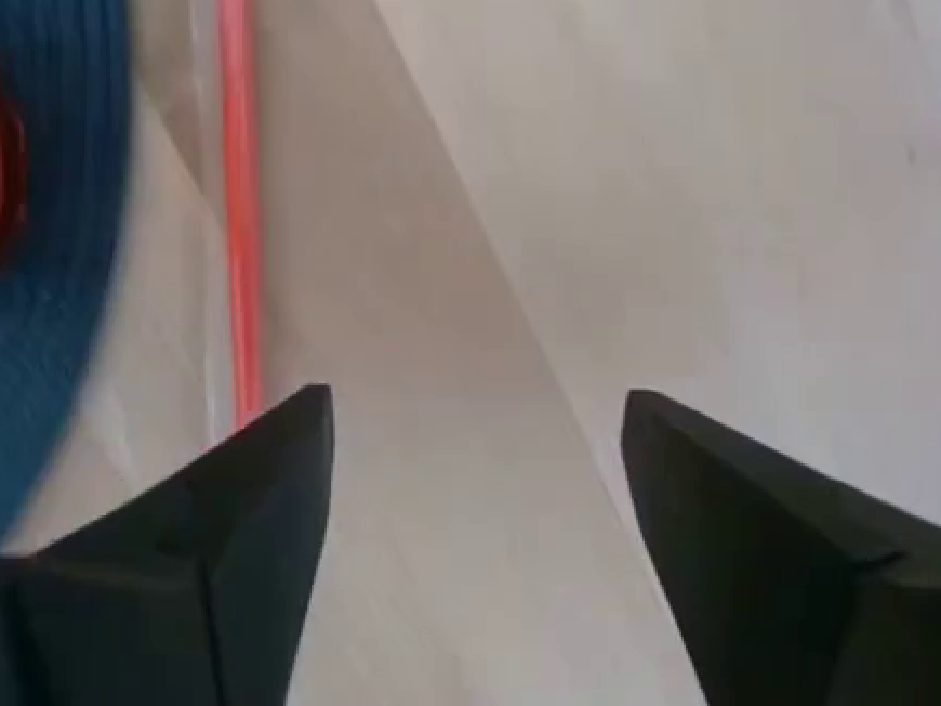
**Question:** Measure how far the pink utensil located at (239, 185) is from the gripper's fingertips. Roughly is fine.
**Answer:** 7 centimeters

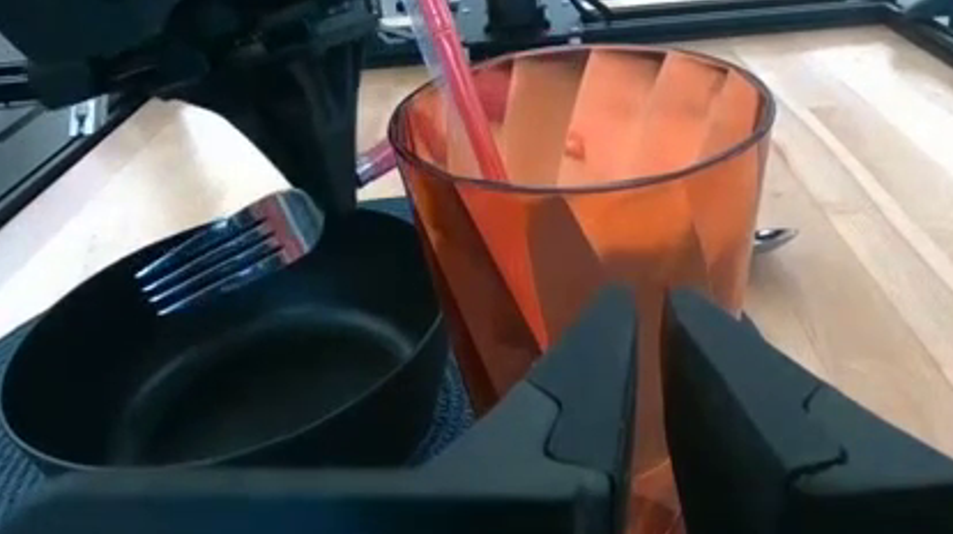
**Question:** Measure how far the orange cup located at (581, 208) is from the gripper's fingertips. Roughly is fine.
**Answer:** 4 centimeters

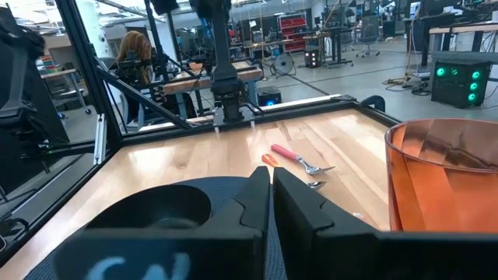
**Question:** Measure how far the cup located at (443, 183) is from the gripper's fingertips. Roughly is fine.
**Answer:** 12 centimeters

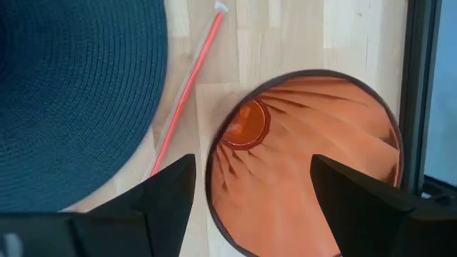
**Question:** Measure how far the thin red straw located at (187, 85) is from the gripper's fingertips. Roughly is fine.
**Answer:** 16 centimeters

